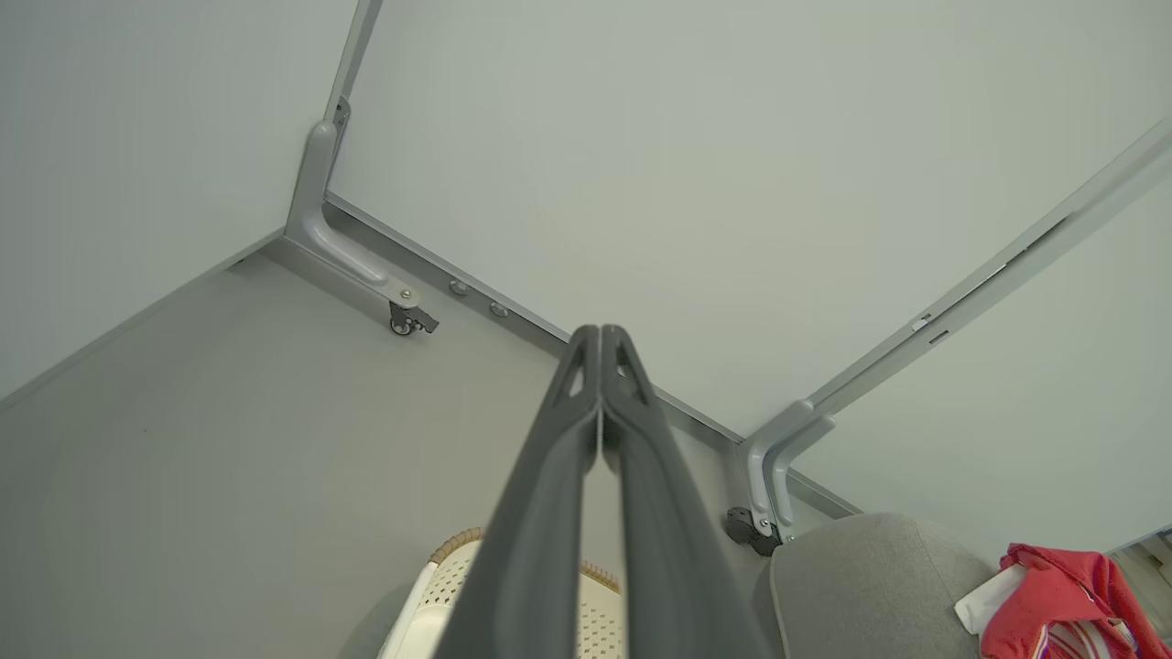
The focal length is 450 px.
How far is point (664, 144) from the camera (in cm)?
64.3
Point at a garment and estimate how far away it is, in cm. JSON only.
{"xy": [1059, 614], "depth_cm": 41.0}
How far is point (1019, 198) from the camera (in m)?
0.630
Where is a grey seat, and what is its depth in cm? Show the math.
Location: (861, 588)
Edge pixels: (755, 586), (976, 586)
Span in the image = 976 - 755 = 221 px
True span ≈ 27.4 cm
Distance = focal length · true span / span in the image = 450 · 27.4 / 221 = 55.8 cm
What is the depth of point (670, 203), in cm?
69.0
